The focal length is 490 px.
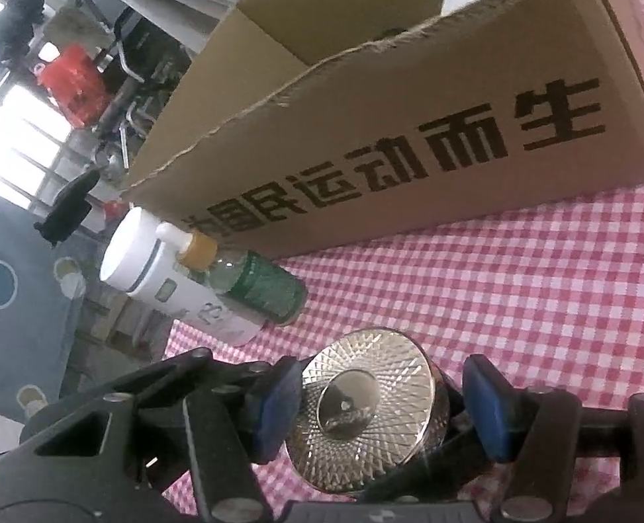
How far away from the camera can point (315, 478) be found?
125 millimetres

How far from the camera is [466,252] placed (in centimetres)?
22.2

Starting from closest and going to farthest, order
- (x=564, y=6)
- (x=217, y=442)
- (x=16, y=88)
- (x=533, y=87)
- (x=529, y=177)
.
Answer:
1. (x=217, y=442)
2. (x=564, y=6)
3. (x=533, y=87)
4. (x=529, y=177)
5. (x=16, y=88)

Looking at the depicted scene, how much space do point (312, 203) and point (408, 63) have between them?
114 mm

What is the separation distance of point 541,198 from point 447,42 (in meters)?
0.093

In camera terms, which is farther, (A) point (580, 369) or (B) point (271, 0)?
(B) point (271, 0)

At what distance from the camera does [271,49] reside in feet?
1.359

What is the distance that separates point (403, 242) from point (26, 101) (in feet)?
7.671

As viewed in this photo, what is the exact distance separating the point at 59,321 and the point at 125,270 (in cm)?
199.0

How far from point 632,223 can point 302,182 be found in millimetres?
150

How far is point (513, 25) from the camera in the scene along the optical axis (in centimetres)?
12.2

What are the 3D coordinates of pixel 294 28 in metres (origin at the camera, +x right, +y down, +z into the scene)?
(-0.028, -0.203, 0.400)

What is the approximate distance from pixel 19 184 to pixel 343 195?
220.6 cm

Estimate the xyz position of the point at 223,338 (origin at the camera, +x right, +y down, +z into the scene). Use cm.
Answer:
(-6.6, 5.1, 32.2)

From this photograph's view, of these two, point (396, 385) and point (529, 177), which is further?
point (529, 177)

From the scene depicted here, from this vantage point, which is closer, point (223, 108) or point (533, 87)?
point (533, 87)

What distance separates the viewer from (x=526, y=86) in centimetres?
14.2

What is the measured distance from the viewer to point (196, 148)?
23.0 centimetres

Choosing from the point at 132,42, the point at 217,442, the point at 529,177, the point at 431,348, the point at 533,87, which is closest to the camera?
the point at 217,442

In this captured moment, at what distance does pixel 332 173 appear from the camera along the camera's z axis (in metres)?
0.223

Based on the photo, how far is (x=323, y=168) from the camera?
0.220 m

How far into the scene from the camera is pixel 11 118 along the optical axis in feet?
6.202

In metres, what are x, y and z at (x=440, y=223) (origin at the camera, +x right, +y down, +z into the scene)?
(0.059, -0.019, 0.241)
